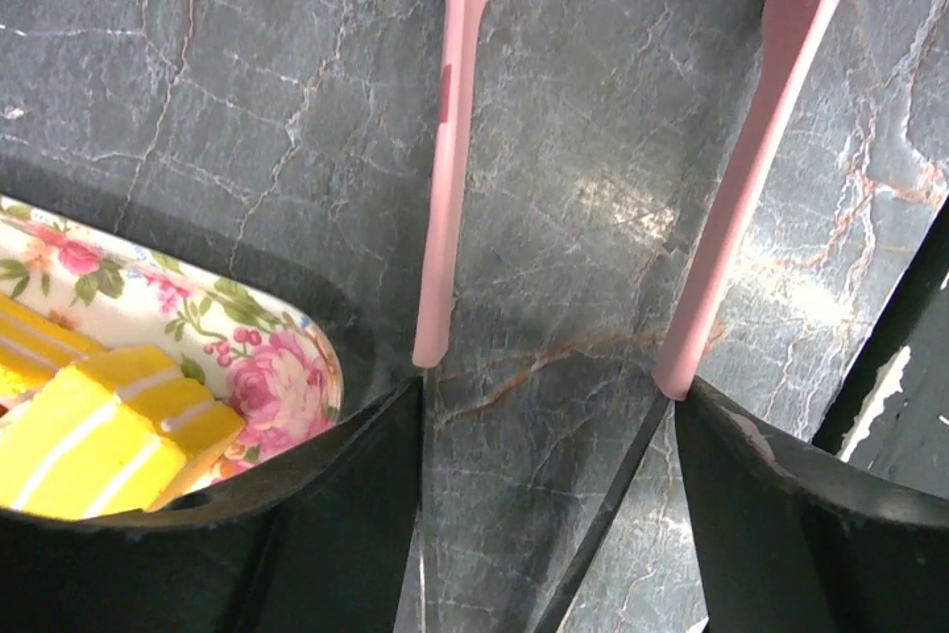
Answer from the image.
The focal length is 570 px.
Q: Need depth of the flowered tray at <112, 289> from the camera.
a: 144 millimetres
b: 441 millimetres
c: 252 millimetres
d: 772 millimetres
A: a: 144 millimetres
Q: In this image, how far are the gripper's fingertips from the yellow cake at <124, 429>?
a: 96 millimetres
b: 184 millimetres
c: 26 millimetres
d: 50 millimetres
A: a: 96 millimetres
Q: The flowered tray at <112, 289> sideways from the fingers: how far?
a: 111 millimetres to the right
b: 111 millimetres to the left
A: b: 111 millimetres to the left
